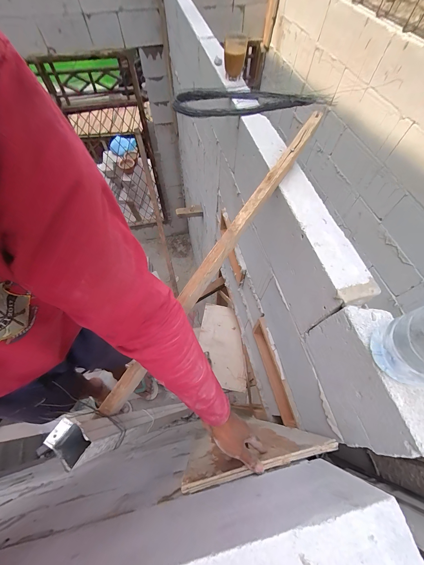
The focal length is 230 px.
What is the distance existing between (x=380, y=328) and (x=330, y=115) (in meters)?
1.65

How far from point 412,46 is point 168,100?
6.353 feet

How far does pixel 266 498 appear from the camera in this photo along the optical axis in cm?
32.4

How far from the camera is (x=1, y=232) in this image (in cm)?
15.0

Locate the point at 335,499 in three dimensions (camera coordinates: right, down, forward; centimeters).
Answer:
(15.1, 26.5, 27.6)

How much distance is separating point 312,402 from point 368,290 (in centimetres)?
39.4

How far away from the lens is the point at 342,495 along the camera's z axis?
280 mm

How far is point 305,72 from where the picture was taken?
160.4cm

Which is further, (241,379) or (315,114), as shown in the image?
(241,379)

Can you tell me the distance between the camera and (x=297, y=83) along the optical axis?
1758 millimetres

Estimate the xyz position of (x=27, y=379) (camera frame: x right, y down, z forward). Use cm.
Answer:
(-26.9, 14.1, 32.9)

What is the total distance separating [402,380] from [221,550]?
0.971 ft

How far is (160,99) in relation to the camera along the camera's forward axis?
7.330ft

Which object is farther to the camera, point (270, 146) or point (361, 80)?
point (361, 80)

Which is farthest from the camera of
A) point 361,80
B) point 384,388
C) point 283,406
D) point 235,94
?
point 361,80

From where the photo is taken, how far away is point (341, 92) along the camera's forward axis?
1.33m

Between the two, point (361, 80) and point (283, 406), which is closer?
point (283, 406)

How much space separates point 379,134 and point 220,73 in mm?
949

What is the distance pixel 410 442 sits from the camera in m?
0.30

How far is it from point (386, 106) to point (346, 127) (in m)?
0.25

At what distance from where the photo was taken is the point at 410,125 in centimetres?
102.8

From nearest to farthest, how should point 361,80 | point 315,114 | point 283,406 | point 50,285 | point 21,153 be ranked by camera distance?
point 21,153 < point 50,285 < point 315,114 < point 283,406 < point 361,80

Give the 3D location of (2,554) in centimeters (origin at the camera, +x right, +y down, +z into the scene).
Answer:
(-32.9, 42.8, 35.5)
